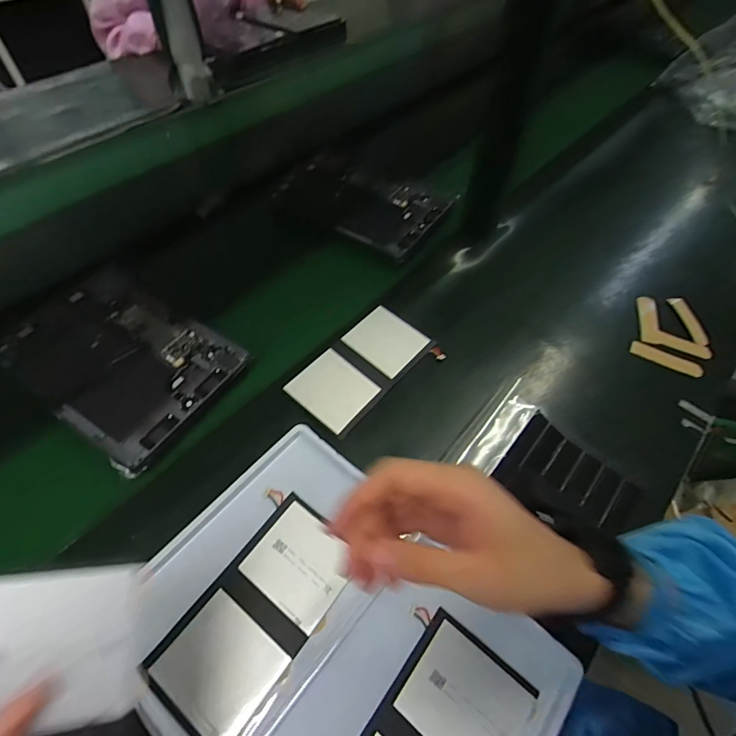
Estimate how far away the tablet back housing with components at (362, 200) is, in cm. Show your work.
Endpoints: (285, 175), (430, 232)
Real size ≈ 23.7 cm
Apparent size = √((430 − 285)² + (232 − 175)²) = 156 px
Focal length ≈ 430 px
Distance from the camera = focal length × real size / apparent size = 430 × 23.7 / 156 = 65.3 cm
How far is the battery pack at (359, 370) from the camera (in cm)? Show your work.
Endpoints: (310, 413), (407, 322)
Real size ≈ 15.4 cm
Apparent size = √((407 − 310)² + (413 − 322)²) = 133 px
Distance from the camera = focal length × real size / apparent size = 430 × 15.4 / 133 = 49.8 cm
